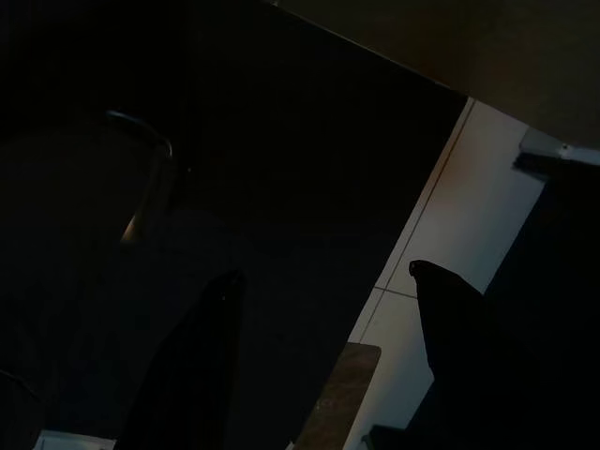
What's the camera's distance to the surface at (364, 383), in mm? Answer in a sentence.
From the lens, the surface at (364, 383) is about 861 millimetres away.
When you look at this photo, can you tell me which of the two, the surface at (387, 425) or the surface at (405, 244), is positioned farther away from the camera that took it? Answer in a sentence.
Between the surface at (387, 425) and the surface at (405, 244), the one lying at greater depth is the surface at (387, 425).
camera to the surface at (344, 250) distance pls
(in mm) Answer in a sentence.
Looking through the camera, the surface at (344, 250) is about 729 millimetres away.
